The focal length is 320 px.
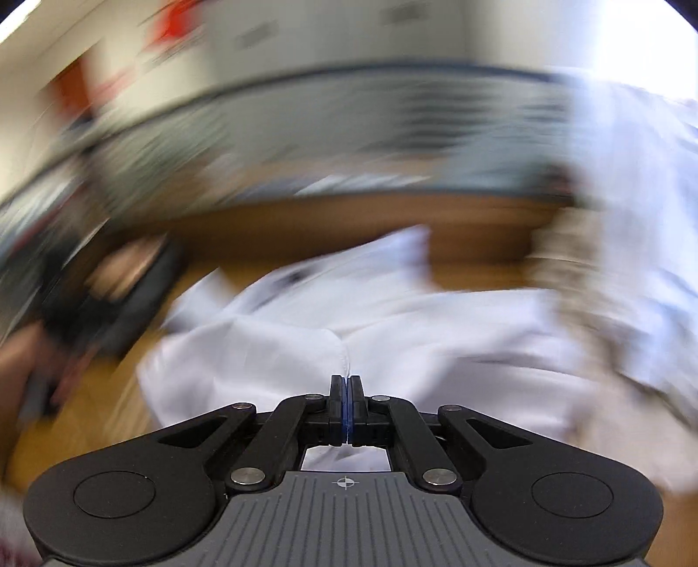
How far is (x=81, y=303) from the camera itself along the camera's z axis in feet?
1.503

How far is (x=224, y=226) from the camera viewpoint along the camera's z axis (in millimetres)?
585

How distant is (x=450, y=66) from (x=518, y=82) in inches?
4.43

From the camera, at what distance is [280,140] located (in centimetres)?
49.8

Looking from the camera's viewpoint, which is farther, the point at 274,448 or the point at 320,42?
the point at 320,42

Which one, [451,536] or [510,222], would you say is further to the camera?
[510,222]

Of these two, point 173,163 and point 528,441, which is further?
point 173,163

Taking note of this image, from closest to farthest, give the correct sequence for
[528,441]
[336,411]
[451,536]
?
1. [451,536]
2. [528,441]
3. [336,411]

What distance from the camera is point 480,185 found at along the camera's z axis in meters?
0.491

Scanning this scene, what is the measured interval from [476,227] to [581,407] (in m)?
0.338

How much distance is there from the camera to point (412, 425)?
0.078 meters

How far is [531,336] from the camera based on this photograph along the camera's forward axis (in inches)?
12.77

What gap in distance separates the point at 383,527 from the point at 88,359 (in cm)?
60.9

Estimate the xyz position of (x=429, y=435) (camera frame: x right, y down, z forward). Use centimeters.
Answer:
(1.8, 3.2, 7.1)

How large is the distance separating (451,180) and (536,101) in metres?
0.209

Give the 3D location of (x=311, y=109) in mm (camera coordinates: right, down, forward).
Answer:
(-69, -316, 459)

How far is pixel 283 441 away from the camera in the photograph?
2.66 inches

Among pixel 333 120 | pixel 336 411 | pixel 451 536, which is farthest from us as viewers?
pixel 333 120

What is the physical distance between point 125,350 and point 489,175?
0.679 metres

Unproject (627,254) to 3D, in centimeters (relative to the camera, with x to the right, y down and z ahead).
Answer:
(30.0, -5.3, 25.7)

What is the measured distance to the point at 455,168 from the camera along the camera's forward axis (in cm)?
48.4

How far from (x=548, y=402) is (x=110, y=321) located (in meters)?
0.654

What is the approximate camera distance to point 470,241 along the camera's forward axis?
518 millimetres
